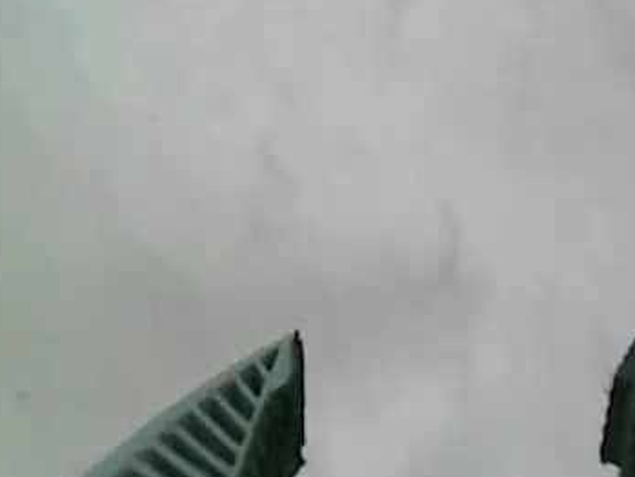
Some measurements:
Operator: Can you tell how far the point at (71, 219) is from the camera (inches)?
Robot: Somewhere near 6.6 in.
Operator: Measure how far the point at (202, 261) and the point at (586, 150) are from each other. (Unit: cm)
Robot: Estimated: 7.7 cm.
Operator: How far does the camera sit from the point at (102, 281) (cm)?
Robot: Somewhere near 16.6 cm.
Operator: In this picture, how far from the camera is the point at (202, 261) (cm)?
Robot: 16.3 cm from the camera.
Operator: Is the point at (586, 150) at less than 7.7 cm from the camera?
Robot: No
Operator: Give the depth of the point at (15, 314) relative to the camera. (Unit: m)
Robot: About 0.169 m from the camera.
